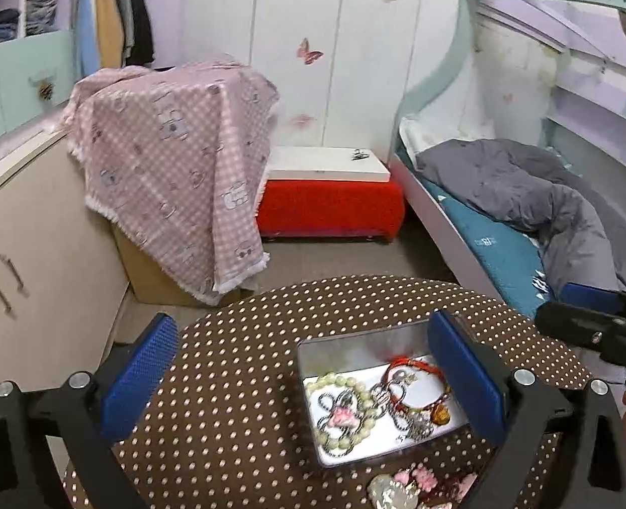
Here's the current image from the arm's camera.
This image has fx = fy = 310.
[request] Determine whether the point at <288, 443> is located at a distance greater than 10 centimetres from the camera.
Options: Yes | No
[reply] Yes
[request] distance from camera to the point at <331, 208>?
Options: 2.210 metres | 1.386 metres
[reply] 1.386 metres
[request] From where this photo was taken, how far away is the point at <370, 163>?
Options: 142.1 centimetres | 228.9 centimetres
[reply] 142.1 centimetres
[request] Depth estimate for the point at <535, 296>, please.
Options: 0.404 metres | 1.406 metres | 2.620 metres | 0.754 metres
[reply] 0.754 metres
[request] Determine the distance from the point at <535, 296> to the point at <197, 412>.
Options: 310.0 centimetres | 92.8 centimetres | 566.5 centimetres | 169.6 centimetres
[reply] 92.8 centimetres
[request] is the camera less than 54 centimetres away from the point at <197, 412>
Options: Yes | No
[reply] Yes
